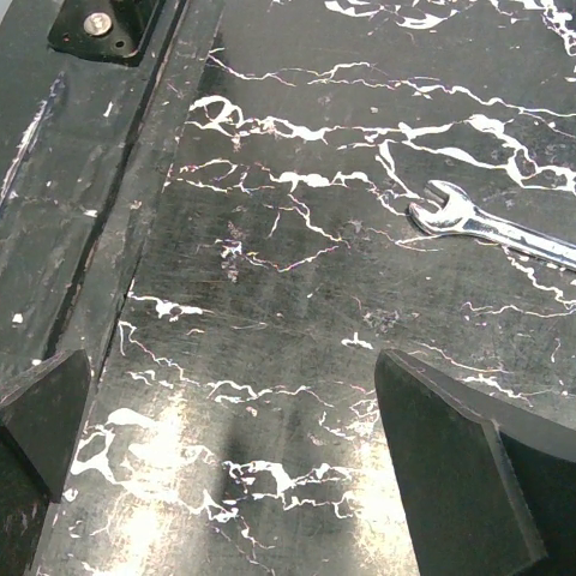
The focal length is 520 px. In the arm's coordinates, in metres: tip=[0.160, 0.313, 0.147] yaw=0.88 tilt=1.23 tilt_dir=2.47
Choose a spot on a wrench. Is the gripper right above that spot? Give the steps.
Wrench: pixel (460, 219)
Where the gripper would land: (247, 417)
Error right in the image ≈ 0.125 m
Error up in the image ≈ 0.108 m
Image right, in the arm's axes = (cos(yaw), sin(yaw)) = (cos(0.88), sin(0.88)) = (0.637, 0.771)
Image up, in the arm's axes = (-sin(yaw), cos(yaw)) = (-0.771, 0.637)
Move = error right × image right + error up × image up = 0.125 × (0.637, 0.771) + 0.108 × (-0.771, 0.637) = (-0.004, 0.165) m
New position = tip + move = (0.160, 0.313) + (-0.004, 0.165) = (0.156, 0.478) m
Length of the move = √((-0.004)² + 0.165²) = 0.165 m
Lined up (within 0.02 m)? 0.165 ≥ 0.02, so no
